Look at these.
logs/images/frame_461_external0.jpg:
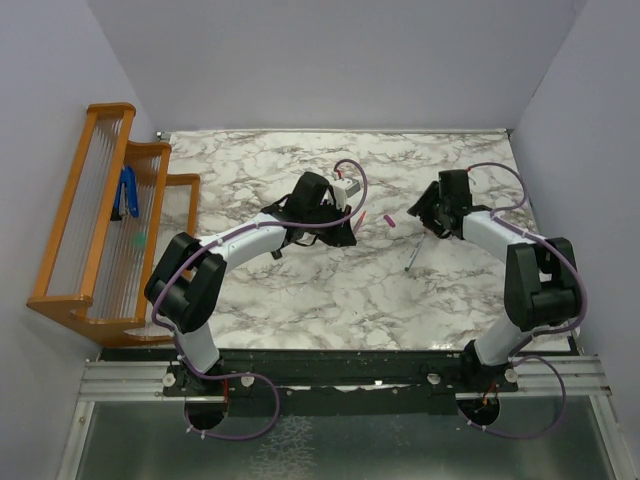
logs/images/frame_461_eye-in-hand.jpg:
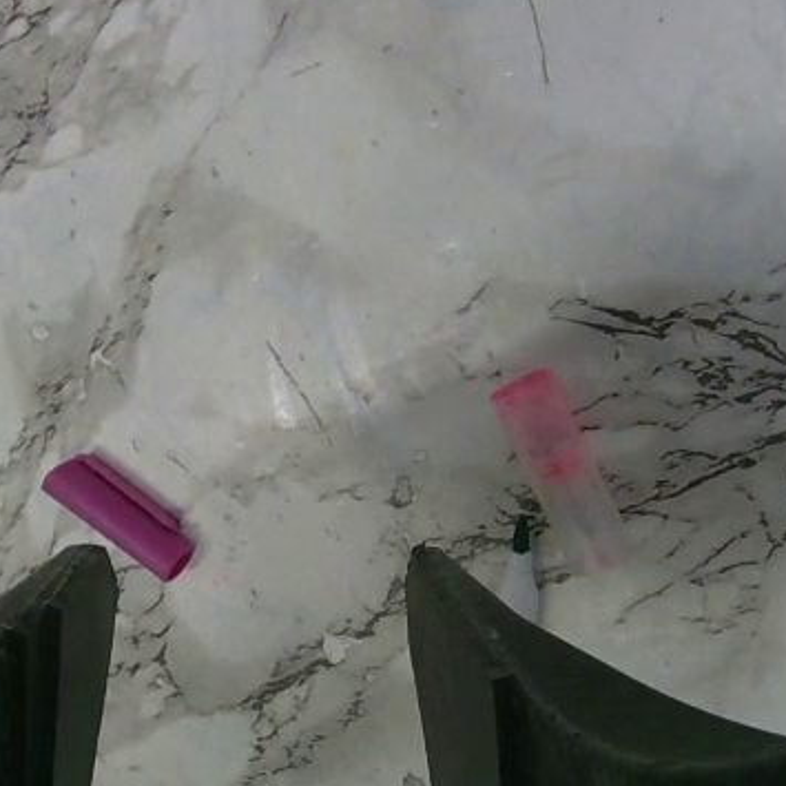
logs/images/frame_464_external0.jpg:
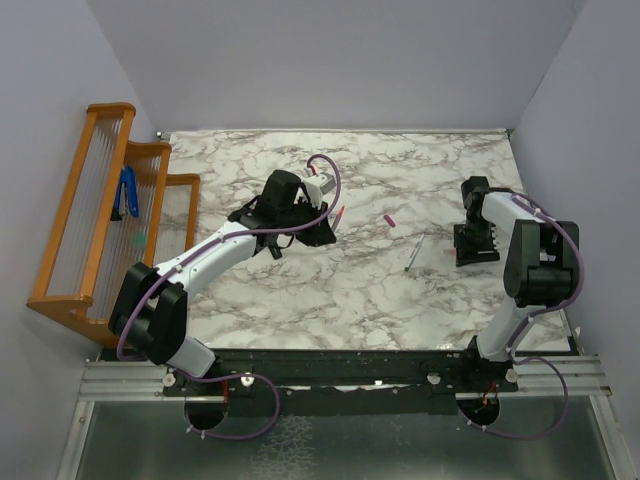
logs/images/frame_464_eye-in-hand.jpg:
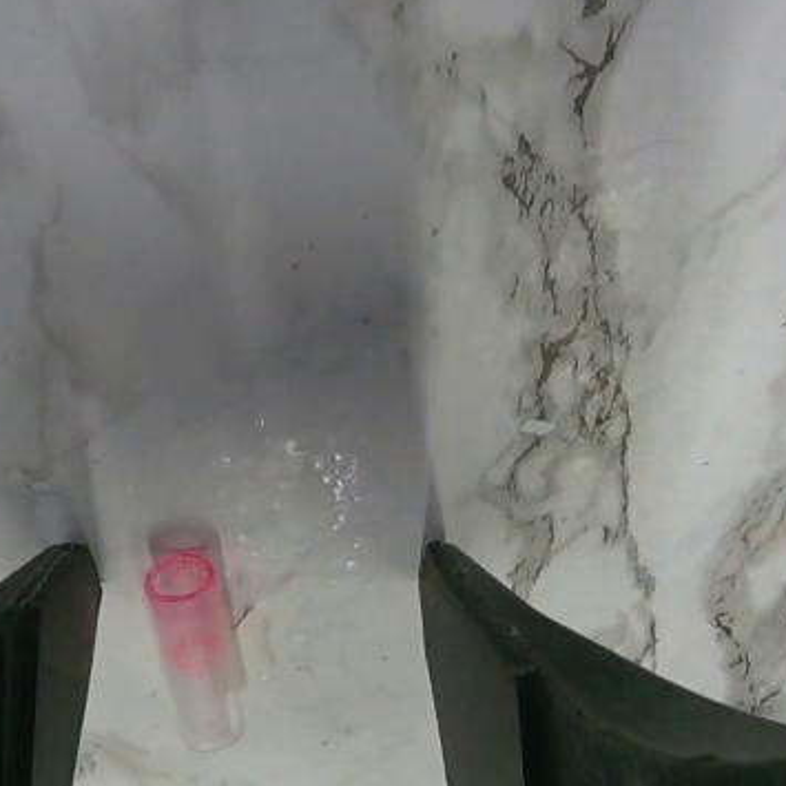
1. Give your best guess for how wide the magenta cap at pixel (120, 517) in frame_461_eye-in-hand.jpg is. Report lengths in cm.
1.6 centimeters
